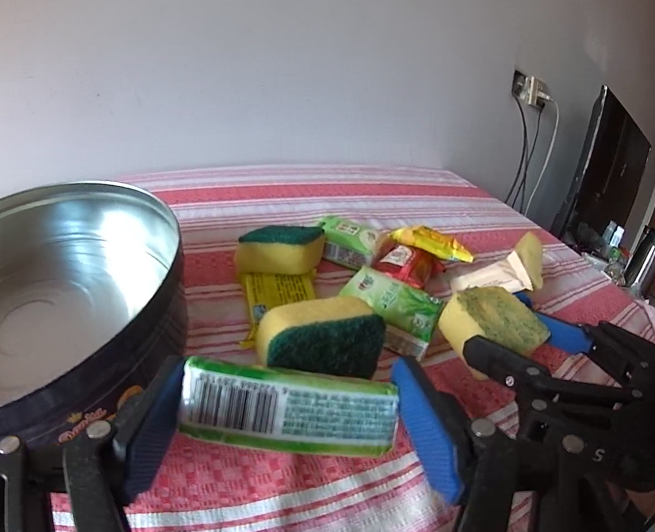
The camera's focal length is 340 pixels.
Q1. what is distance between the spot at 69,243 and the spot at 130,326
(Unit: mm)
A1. roughly 204 millimeters

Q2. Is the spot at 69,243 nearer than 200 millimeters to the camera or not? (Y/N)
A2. N

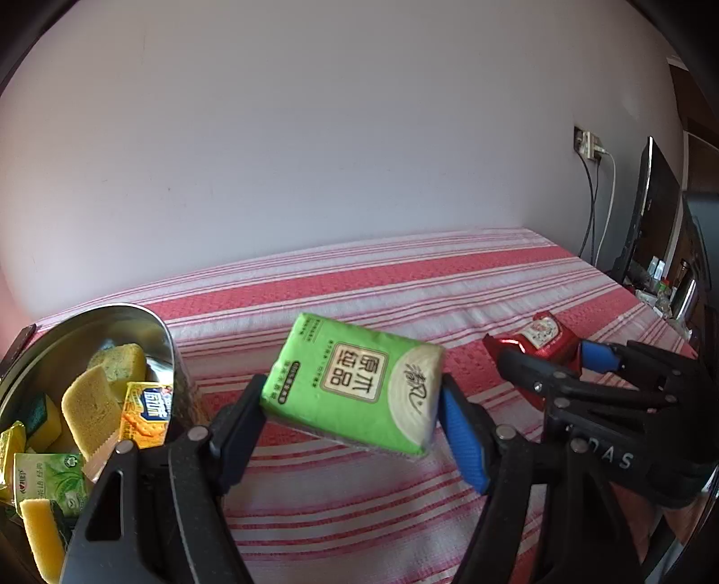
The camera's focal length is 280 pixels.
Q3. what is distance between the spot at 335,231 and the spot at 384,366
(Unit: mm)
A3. roughly 347 millimeters

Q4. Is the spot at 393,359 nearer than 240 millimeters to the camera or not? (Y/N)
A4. Y

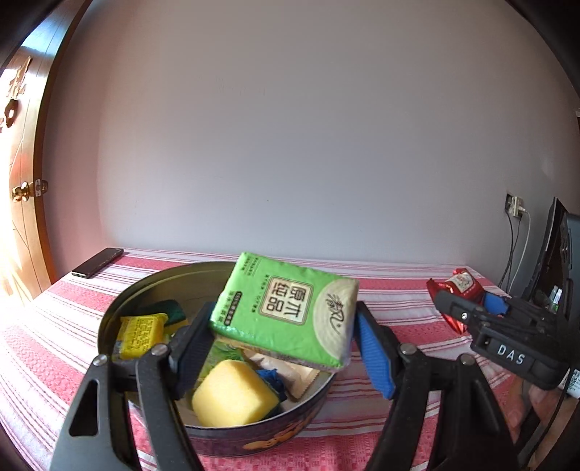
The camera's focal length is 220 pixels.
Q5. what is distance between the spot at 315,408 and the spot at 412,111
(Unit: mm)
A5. roughly 631 millimeters

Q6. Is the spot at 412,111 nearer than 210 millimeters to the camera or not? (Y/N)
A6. N

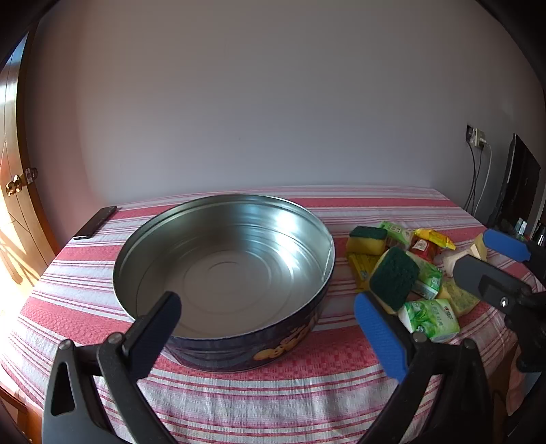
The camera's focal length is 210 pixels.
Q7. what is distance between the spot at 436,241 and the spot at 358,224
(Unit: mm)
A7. roughly 157 millimeters

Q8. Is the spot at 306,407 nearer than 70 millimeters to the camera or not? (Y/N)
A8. N

